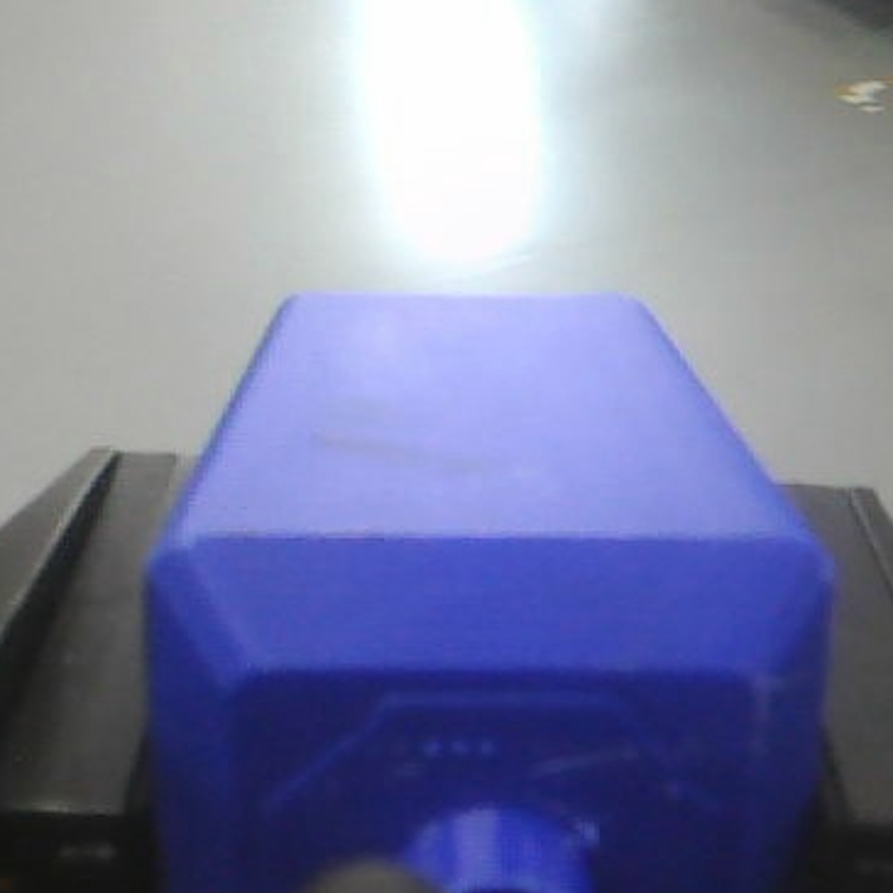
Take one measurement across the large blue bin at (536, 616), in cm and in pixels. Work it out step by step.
Physical size ≈ 4.3 cm
Edge pixels: (150, 616), (828, 616)
Apparent size = 828 - 150 = 678 px
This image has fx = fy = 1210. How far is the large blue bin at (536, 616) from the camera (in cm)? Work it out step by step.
Distance = focal length * physical size / apparent size = 1210 * 4.3 / 678 = 7.7 cm
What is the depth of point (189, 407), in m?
1.62
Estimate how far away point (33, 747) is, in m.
0.08
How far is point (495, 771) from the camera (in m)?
0.07
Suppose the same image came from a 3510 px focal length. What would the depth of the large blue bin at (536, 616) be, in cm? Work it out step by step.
Distance = focal length * physical size / apparent size = 3510 * 4.3 / 678 = 22.3 cm
